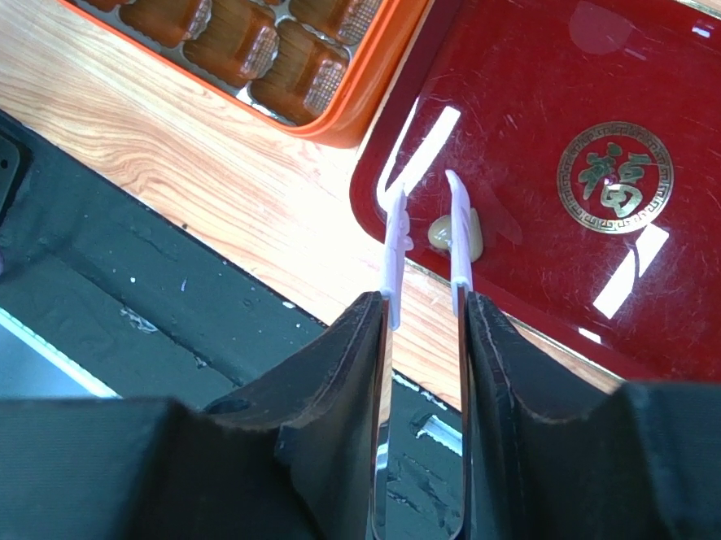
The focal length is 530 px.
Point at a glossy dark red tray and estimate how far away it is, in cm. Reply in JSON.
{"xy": [705, 179], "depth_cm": 25.2}
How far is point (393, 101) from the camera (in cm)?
27.8
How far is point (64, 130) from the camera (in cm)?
34.0
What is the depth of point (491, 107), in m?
0.273
